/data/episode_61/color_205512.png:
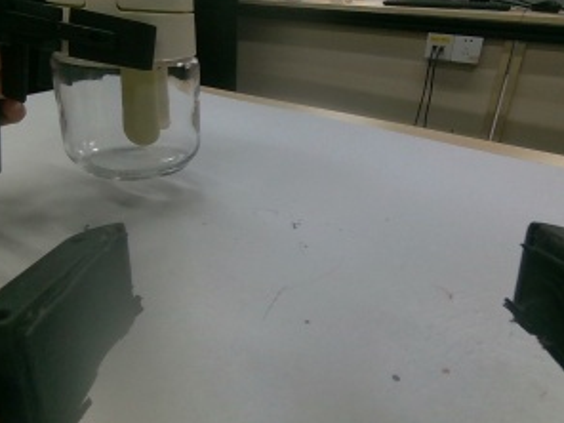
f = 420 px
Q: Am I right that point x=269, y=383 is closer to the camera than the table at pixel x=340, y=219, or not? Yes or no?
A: Yes.
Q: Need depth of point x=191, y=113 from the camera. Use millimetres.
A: Approximately 260 mm.
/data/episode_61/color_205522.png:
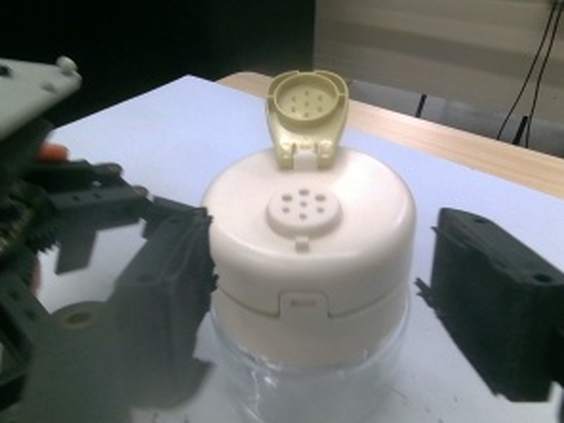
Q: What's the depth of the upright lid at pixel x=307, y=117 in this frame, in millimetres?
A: Approximately 166 mm.
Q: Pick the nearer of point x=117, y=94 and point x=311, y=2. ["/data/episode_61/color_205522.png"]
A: Point x=117, y=94.
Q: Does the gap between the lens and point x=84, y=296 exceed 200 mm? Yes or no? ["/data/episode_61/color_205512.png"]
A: No.
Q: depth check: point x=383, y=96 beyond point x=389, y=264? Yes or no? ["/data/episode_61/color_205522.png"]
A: Yes.
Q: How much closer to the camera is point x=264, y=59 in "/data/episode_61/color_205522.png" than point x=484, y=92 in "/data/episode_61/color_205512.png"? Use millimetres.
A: 233 mm.
